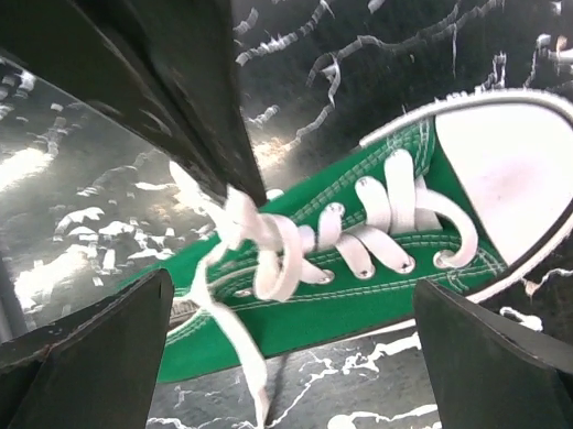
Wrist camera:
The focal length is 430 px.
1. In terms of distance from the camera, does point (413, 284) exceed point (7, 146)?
no
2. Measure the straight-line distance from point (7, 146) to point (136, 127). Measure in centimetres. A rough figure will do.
27
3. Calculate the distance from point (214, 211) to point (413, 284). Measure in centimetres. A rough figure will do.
10
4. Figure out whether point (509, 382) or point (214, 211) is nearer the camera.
point (509, 382)
